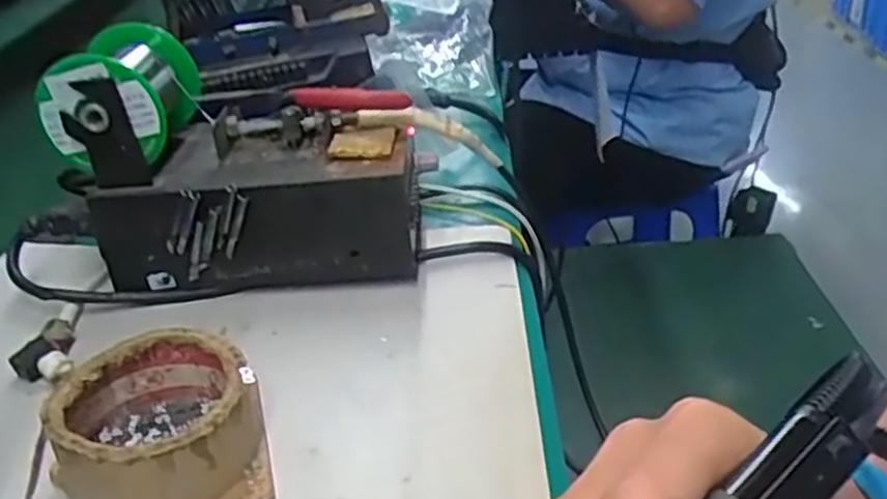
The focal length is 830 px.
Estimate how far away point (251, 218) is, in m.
0.455
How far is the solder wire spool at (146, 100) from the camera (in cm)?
47.1
